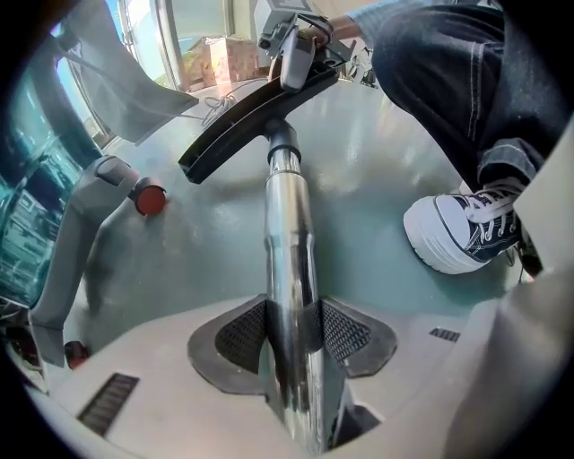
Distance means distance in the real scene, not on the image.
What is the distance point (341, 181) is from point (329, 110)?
32.9 cm

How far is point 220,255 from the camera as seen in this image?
0.129 m

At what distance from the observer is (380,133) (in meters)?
0.267

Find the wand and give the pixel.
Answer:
(288, 233)

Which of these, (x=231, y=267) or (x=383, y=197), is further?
(x=383, y=197)

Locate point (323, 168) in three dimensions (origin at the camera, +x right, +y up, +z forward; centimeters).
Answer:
(5.0, 8.9, 19.1)

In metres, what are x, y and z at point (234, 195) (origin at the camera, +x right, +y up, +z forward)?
(-0.072, 0.042, 0.166)

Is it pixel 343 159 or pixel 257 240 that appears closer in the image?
pixel 257 240

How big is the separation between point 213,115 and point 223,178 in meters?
0.275

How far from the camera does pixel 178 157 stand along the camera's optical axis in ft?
0.727

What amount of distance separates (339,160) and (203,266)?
24.3 cm

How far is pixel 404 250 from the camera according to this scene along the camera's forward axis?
0.430ft

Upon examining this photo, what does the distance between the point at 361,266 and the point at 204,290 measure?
15.7 cm

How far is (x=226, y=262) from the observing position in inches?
4.94

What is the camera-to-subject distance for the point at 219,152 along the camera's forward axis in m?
0.137

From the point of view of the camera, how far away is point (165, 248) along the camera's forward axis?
128 mm

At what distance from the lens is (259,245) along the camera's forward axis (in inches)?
5.32

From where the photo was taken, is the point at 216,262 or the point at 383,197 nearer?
the point at 216,262
